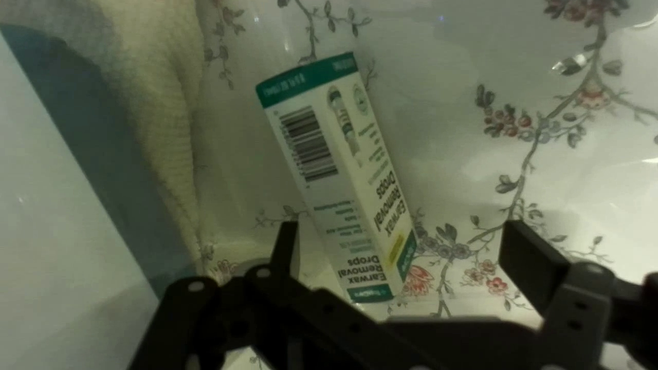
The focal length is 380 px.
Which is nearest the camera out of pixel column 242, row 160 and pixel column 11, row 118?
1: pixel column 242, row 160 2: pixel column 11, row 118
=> 2
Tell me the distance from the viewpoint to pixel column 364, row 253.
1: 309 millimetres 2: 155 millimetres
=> 2
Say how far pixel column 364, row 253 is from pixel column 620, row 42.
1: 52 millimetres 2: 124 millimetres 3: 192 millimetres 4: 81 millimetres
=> 2
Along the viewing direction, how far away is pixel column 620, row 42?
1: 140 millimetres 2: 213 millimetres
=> 1
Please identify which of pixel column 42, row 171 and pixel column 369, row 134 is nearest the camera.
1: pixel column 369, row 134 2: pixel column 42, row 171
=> 2
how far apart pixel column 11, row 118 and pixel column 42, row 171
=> 14 millimetres
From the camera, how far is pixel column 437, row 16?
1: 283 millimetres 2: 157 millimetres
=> 2
